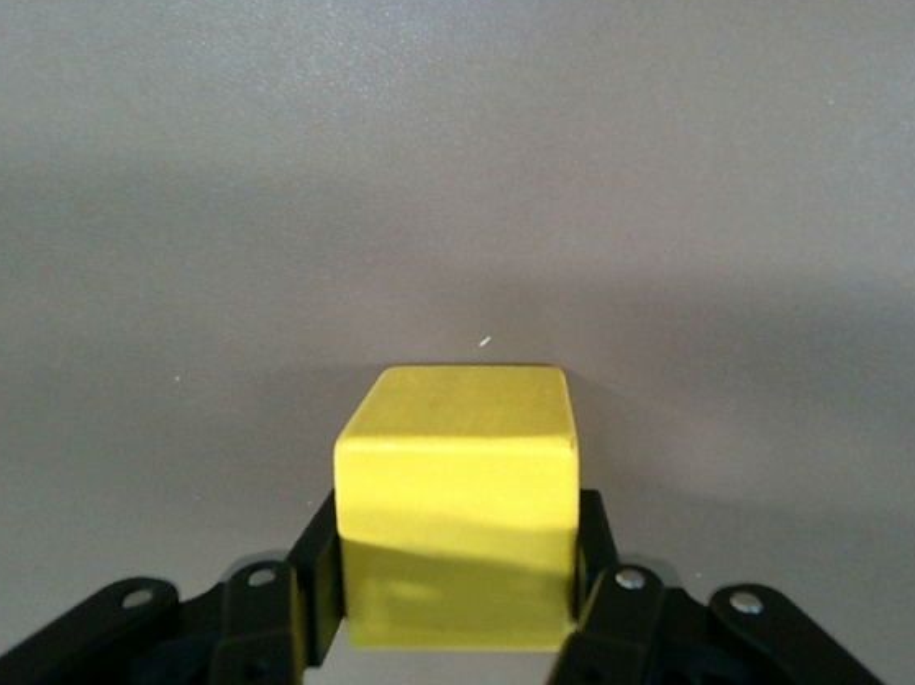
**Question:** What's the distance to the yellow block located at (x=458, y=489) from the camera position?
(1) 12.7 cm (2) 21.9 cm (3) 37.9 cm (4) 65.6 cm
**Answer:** 1

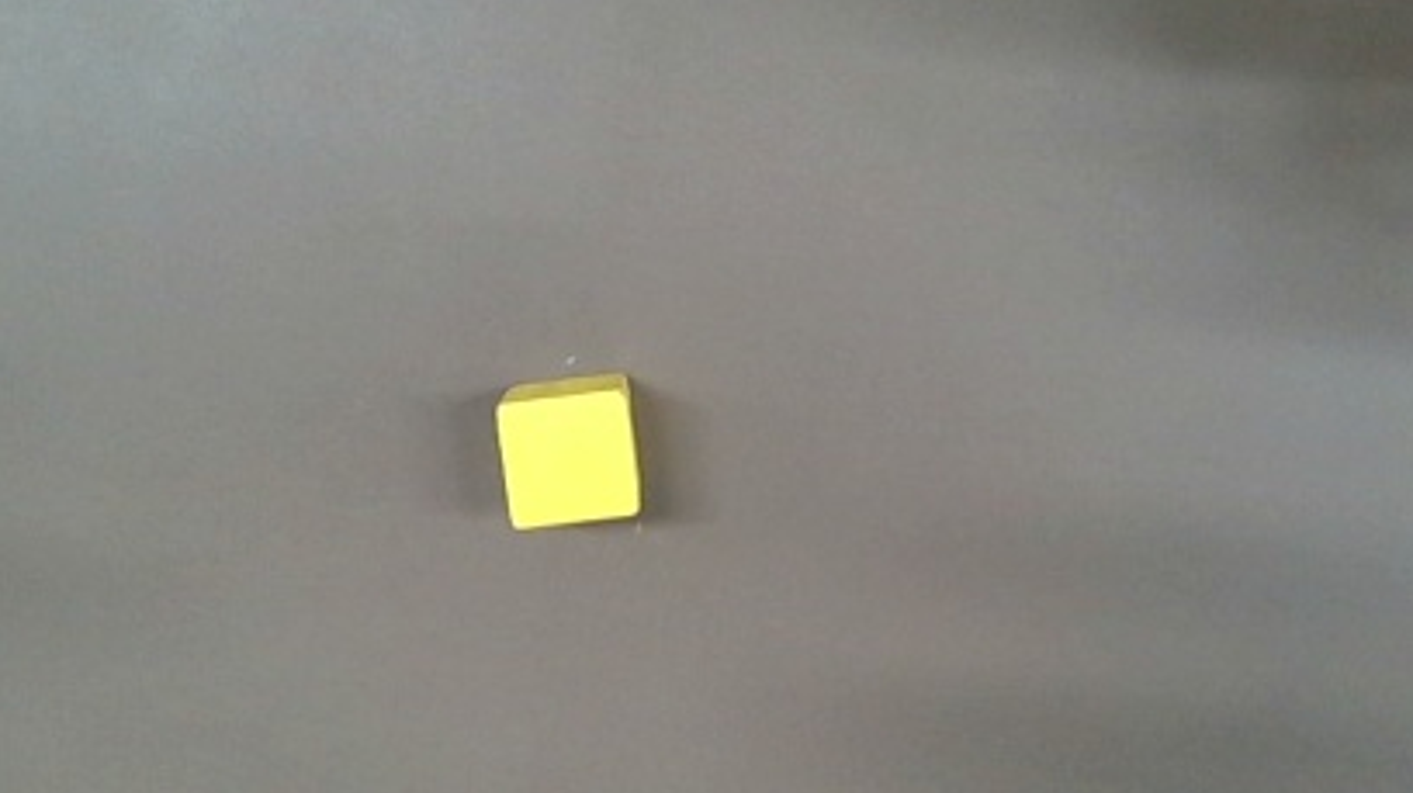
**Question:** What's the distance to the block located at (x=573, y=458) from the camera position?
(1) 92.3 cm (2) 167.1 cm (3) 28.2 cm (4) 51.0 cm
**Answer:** 4

